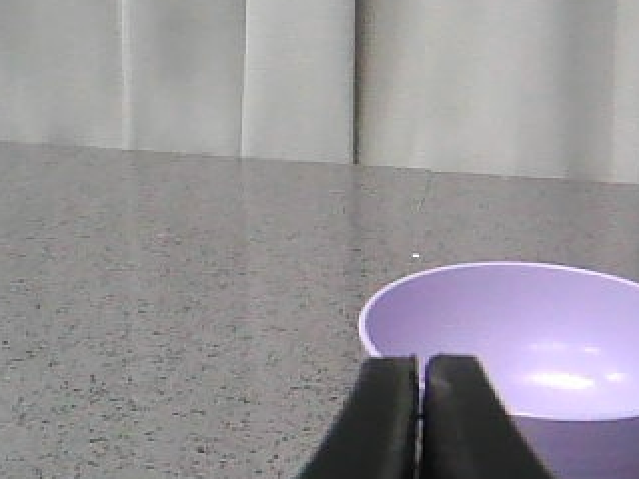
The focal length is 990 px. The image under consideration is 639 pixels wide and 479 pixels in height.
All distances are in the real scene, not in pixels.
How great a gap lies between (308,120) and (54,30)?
21.7 centimetres

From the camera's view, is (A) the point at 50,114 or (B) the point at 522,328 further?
(A) the point at 50,114

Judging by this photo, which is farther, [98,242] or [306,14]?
[306,14]

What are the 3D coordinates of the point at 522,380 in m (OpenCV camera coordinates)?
(0.083, 0.058, 0.410)

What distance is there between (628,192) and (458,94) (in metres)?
0.154

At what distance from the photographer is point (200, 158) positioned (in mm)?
816

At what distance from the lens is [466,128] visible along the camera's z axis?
793 mm

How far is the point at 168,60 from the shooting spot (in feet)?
2.658

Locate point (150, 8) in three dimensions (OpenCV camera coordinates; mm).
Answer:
(-131, -181, 794)

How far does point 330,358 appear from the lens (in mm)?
473

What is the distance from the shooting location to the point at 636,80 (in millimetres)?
756

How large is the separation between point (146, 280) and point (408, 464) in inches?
19.05

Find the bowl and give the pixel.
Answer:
(566, 370)

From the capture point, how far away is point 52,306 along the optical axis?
53.3 centimetres

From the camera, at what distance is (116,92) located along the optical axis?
0.841m

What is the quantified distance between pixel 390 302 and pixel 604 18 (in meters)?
0.444

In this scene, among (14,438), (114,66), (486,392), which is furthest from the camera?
(114,66)

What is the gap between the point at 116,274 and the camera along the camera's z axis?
577mm
